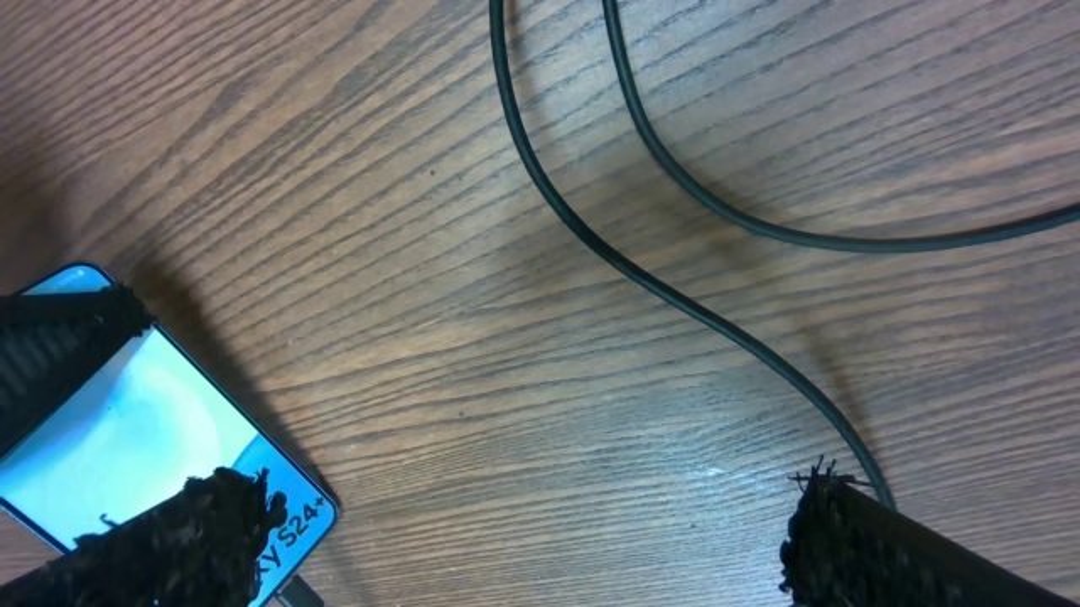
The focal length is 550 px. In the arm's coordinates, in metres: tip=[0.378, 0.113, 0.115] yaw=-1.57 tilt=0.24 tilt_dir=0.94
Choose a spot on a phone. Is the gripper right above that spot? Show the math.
Phone: pixel (152, 427)
Going straight down, the gripper lands at: (599, 301)
Gap right in the picture ≈ -0.176 m
Gap up in the picture ≈ -0.053 m
Picture right, in the arm's axes = (cos(yaw), sin(yaw)) = (cos(-1.57), sin(-1.57)) = (0.001, -1.000)
Picture up, in the arm's axes = (-sin(yaw), cos(yaw)) = (1.000, 0.001)
Move = gap right × picture right + gap up × picture up = -0.176 × (0.001, -1.000) + (-0.053) × (1.000, 0.001) = (-0.053, 0.176) m
Goal = tip + move = (0.378, 0.113) + (-0.053, 0.176) = (0.325, 0.289) m
Distance to move = √((-0.053)² + 0.176²) = 0.184 m
Lined up (within 0.02 m)? 0.184 ≥ 0.02, so no
